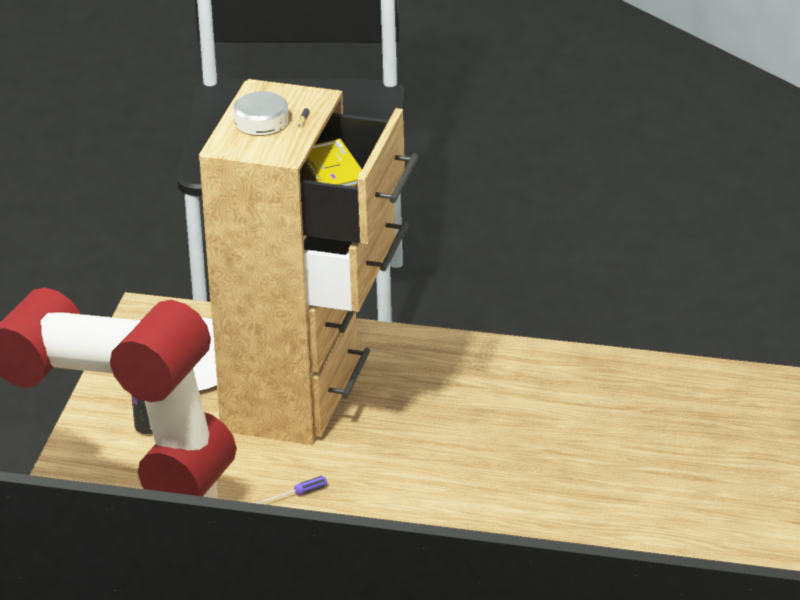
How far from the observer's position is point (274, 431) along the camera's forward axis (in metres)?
4.95

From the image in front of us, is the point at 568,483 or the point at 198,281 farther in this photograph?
the point at 198,281

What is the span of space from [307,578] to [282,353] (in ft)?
2.20

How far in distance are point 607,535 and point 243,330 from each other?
0.67 meters

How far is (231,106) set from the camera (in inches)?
188.68

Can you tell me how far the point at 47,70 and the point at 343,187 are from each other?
2824 millimetres

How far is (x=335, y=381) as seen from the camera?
4.98 metres

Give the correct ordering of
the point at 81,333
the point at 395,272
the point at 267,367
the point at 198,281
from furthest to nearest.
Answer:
1. the point at 395,272
2. the point at 198,281
3. the point at 267,367
4. the point at 81,333

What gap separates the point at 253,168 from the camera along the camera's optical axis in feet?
15.28

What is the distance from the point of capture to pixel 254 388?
4.91 metres

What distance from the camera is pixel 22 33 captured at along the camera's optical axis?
7.49 metres

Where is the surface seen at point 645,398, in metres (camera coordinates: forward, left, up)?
(5.024, -0.407, -0.163)

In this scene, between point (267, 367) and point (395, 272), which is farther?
point (395, 272)

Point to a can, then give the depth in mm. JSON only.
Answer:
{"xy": [261, 113], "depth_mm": 4706}

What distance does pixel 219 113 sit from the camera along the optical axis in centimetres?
627.9

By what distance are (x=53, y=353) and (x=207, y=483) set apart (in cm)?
30.6

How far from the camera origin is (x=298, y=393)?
4889 millimetres

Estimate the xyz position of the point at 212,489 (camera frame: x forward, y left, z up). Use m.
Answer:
(4.658, 0.288, -0.291)
